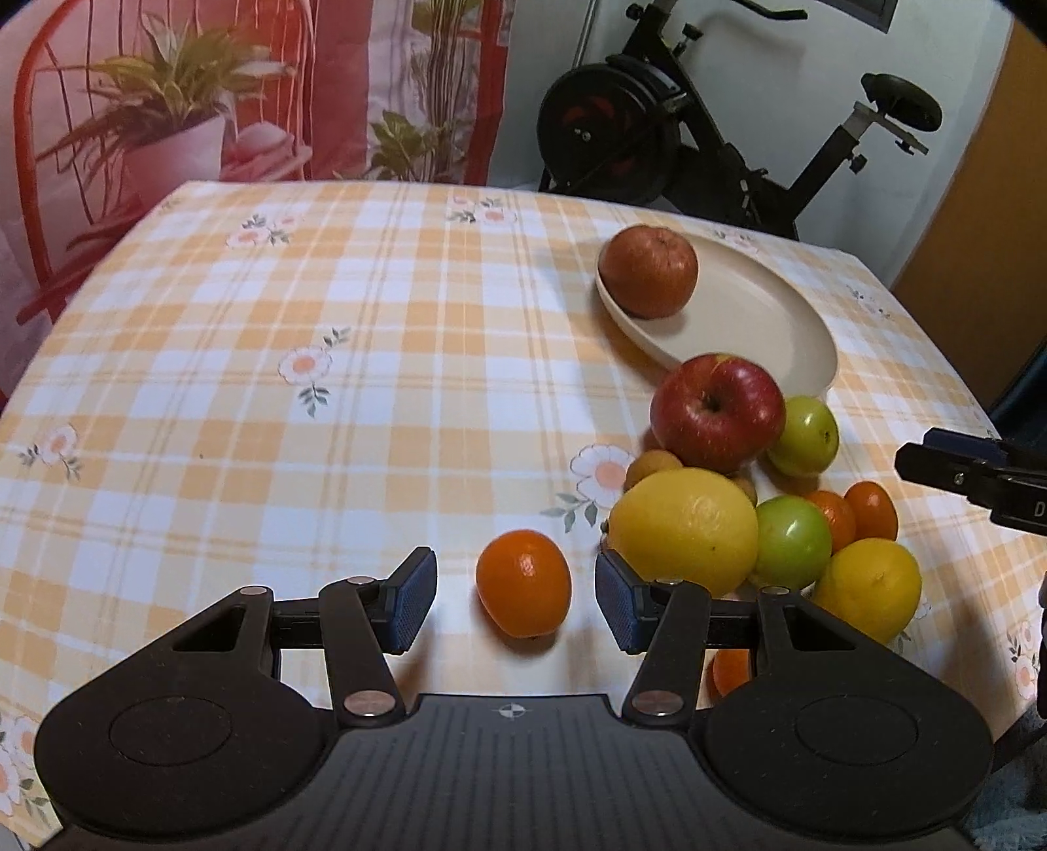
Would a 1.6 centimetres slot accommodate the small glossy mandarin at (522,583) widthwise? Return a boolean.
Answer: False
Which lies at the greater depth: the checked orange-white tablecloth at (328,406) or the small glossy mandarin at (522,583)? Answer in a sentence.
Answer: Between the checked orange-white tablecloth at (328,406) and the small glossy mandarin at (522,583), the more distant from the lens is the checked orange-white tablecloth.
